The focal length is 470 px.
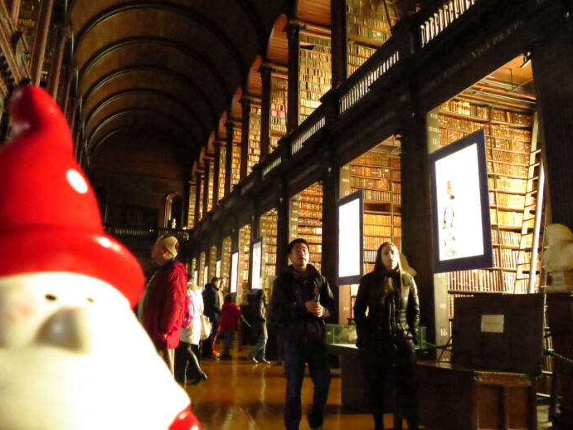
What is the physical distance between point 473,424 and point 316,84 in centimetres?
717

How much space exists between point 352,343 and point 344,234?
5.71 feet

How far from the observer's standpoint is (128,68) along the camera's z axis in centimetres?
1542

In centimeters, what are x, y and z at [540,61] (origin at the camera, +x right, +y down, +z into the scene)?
(190, -115, 355)

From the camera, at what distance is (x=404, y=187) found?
4850 millimetres

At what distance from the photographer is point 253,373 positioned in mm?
5706

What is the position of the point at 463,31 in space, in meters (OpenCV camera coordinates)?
(1.57, -1.63, 4.19)

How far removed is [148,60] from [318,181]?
1048 centimetres

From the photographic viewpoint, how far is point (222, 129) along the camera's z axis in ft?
48.4

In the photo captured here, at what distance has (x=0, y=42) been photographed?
4937 millimetres

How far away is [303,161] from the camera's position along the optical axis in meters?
7.69

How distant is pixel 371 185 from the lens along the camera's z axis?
7205 millimetres

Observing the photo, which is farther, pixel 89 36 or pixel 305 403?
pixel 89 36

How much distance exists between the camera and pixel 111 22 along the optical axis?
12.5 m

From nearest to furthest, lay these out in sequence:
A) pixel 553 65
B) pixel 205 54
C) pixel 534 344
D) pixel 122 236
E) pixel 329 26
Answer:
1. pixel 534 344
2. pixel 553 65
3. pixel 329 26
4. pixel 205 54
5. pixel 122 236

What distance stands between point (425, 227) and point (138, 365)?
4288mm

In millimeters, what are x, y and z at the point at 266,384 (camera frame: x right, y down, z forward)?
(-207, 1756, 4821)

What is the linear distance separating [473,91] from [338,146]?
186cm

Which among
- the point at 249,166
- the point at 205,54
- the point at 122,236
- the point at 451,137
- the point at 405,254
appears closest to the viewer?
the point at 405,254

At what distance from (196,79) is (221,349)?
9197mm

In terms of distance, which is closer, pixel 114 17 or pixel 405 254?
pixel 405 254

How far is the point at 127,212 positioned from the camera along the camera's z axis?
19566 mm
